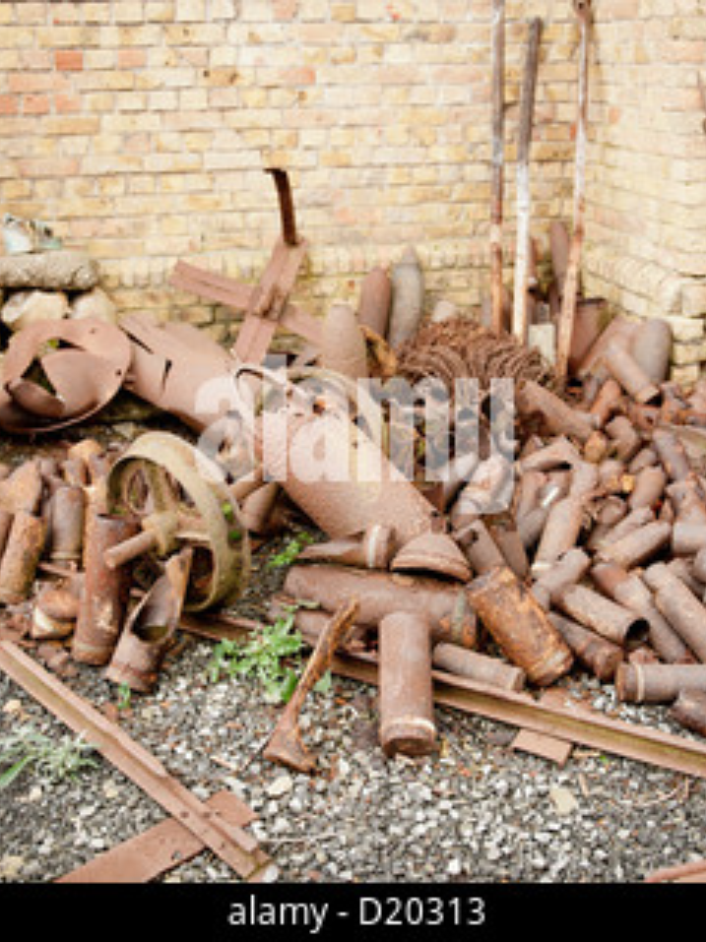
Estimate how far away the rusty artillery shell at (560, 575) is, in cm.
443.4
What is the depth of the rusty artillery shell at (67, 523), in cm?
478.9
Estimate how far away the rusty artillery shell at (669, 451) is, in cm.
525.0
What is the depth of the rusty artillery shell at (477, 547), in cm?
447.3
